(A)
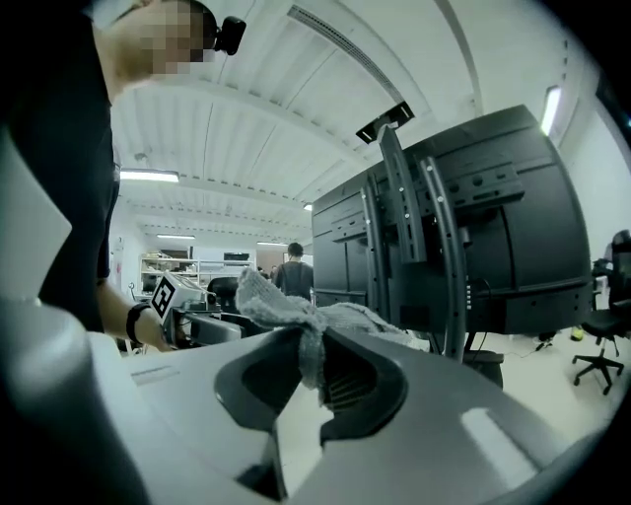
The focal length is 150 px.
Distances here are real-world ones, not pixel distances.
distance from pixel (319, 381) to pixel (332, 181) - 2.91m.
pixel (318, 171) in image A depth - 2.31m.
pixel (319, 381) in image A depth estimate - 0.09m.
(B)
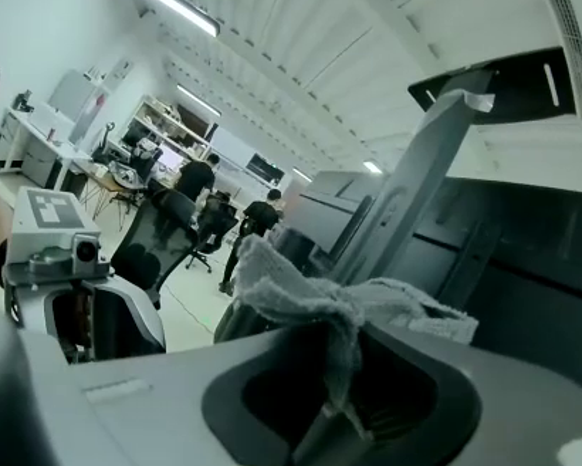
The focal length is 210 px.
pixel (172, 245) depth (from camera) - 1.38m.
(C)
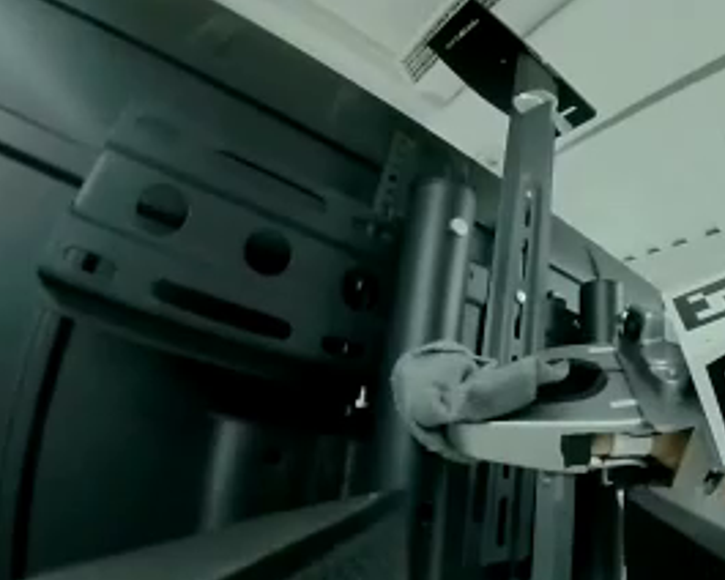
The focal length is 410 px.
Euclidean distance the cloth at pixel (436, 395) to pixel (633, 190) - 2.63m.
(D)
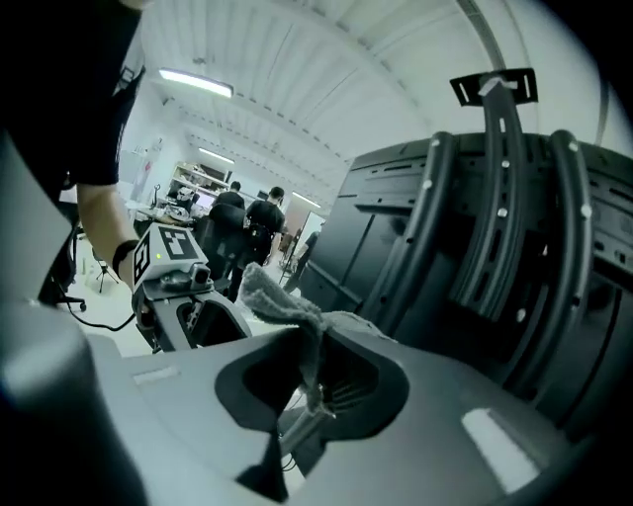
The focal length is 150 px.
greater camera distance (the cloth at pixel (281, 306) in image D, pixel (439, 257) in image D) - Pixel (439, 257) in image D.
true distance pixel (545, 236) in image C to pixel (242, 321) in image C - 0.30m.
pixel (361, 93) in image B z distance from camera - 1.83m.
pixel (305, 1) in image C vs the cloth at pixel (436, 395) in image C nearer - The cloth at pixel (436, 395) in image C.
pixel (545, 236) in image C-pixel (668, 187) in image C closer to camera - Pixel (545, 236) in image C.
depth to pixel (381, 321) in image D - 0.20m.
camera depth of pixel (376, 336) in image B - 0.08m.
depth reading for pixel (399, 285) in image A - 0.46m.
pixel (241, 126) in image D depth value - 2.46m.
